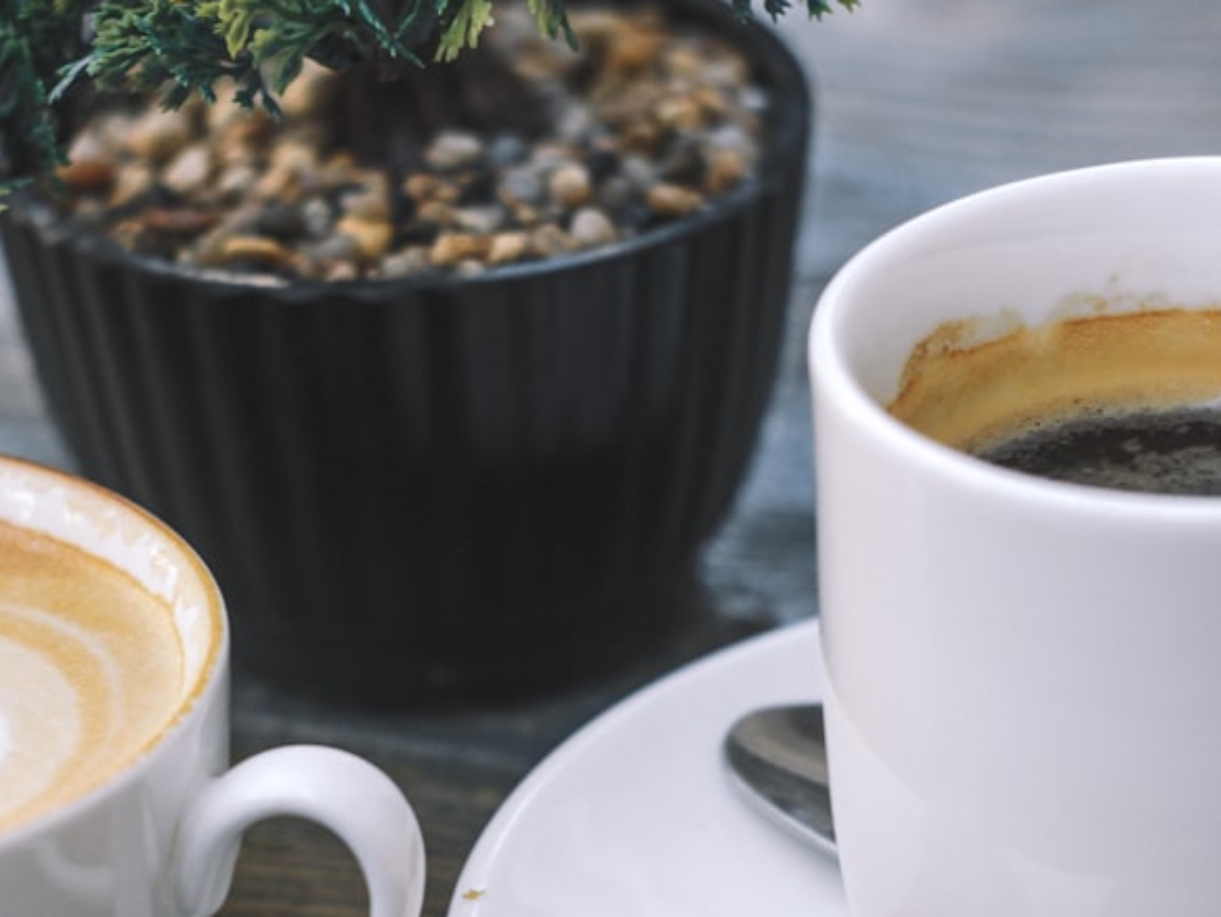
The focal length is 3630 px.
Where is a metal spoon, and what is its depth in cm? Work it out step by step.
Position in the image: (785, 769)
Edge pixels: (758, 712), (827, 852)
Size in pixels = sqrt((827 - 758)^2 + (852 - 712)^2) = 156 px
Physical size ≈ 1.8 cm
Distance = focal length * physical size / size in pixels = 3630 * 1.8 / 156 = 41.9 cm
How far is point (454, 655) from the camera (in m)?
0.489
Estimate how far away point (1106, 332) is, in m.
0.388
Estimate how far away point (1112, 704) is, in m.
0.337
